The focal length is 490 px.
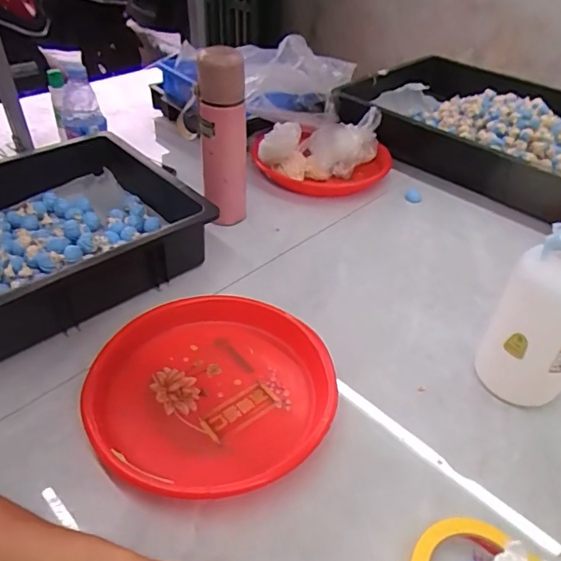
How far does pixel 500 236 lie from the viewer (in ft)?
2.62

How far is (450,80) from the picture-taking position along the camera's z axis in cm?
118.8

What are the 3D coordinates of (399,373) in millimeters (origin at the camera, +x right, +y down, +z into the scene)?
(139, 109, 576)

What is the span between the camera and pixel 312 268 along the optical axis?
0.70 meters

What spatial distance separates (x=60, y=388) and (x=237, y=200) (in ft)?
1.20

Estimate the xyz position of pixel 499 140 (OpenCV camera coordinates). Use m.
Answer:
(0.400, -0.256, 0.902)

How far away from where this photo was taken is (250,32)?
252.7 centimetres

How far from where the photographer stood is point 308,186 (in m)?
0.85

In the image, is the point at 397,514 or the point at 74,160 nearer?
the point at 397,514

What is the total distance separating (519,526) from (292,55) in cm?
82.5

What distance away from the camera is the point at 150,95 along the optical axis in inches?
41.08

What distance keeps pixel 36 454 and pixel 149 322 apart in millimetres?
177

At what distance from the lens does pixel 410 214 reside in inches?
32.23

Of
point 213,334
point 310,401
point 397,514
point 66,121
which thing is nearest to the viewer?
point 397,514

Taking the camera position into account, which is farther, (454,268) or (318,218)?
(318,218)

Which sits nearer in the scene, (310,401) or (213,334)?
(310,401)

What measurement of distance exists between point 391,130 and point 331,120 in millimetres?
143

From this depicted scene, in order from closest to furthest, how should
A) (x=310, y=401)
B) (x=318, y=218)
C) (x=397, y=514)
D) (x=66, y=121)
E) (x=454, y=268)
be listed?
(x=397, y=514), (x=310, y=401), (x=454, y=268), (x=318, y=218), (x=66, y=121)

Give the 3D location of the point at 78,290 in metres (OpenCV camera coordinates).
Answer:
(-0.234, 0.012, 0.571)

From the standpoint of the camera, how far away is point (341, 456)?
472mm

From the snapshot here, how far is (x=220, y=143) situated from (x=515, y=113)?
588mm

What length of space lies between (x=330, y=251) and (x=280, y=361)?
0.23 m

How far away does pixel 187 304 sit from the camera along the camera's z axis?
0.60 metres
